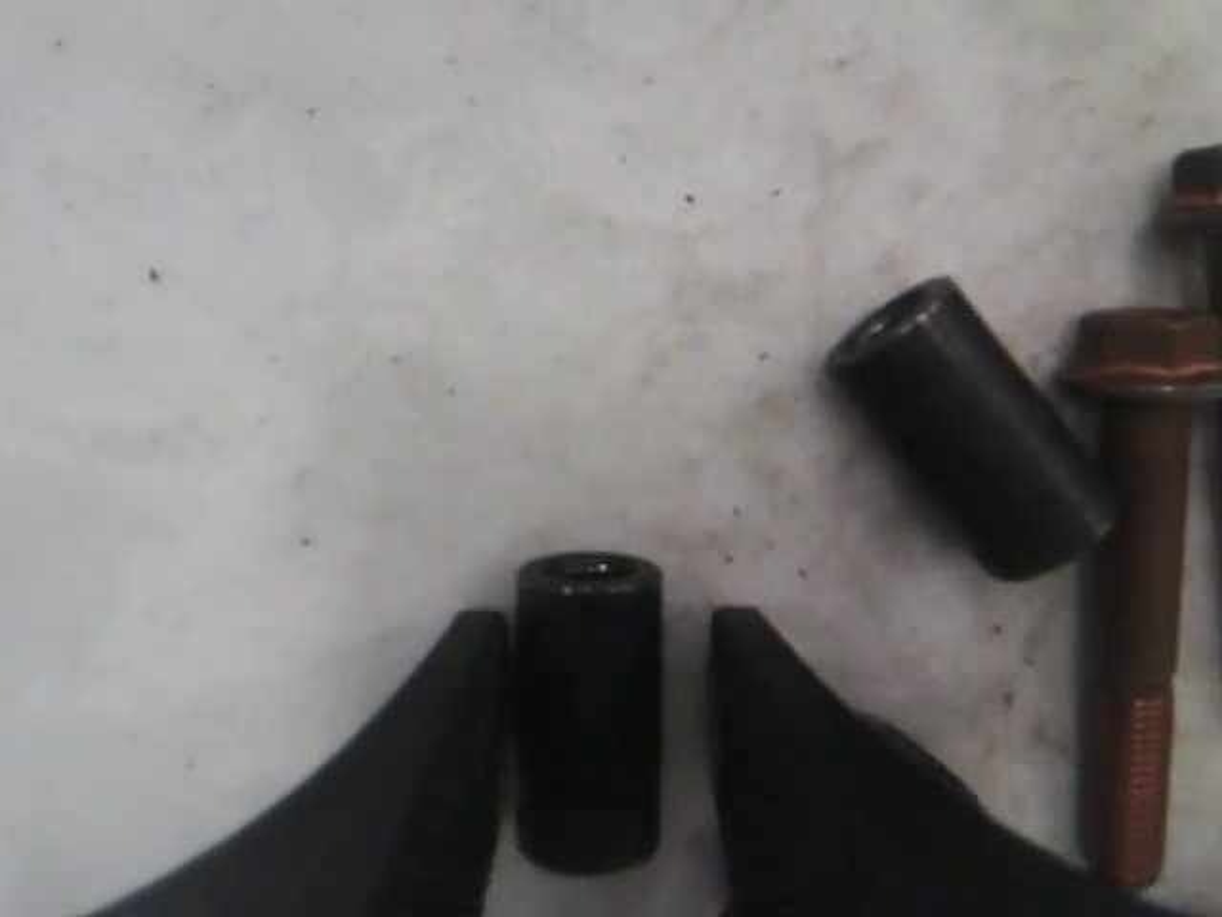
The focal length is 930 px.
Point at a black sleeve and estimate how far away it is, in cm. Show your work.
Position in the image: (589, 734)
Edges: (588, 553), (588, 875)
Apparent size = 875 − 553 = 322 px
True size ≈ 3.6 cm
Distance = focal length × true size / apparent size = 930 × 3.6 / 322 = 10.4 cm
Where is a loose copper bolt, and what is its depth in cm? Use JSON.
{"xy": [1140, 575], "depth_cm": 11.3}
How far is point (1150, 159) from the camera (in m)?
0.12
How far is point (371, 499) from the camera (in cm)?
12.0
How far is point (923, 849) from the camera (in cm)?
6.8
